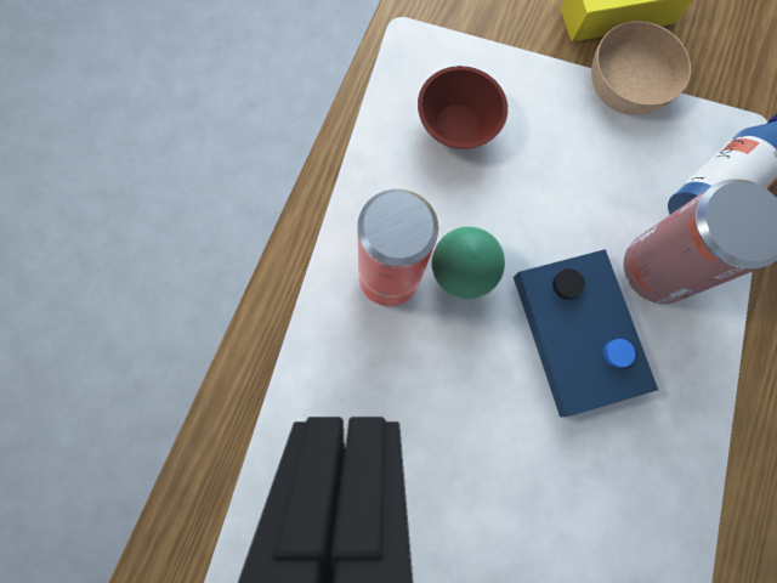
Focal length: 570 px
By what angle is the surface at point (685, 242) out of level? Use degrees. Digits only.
90

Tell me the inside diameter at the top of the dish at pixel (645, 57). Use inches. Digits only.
3

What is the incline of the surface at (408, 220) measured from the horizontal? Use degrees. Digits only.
0

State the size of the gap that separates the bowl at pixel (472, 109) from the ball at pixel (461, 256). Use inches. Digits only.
3

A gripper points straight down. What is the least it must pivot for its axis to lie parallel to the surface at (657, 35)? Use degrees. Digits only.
7

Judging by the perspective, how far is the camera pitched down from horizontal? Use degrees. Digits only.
76

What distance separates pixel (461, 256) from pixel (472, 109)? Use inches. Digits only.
7

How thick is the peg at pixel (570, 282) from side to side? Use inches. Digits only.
1

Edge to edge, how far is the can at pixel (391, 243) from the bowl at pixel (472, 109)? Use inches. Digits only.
4

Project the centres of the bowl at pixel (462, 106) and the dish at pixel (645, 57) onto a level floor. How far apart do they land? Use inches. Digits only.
7

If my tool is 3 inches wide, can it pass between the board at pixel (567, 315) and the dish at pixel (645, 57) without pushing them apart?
Yes

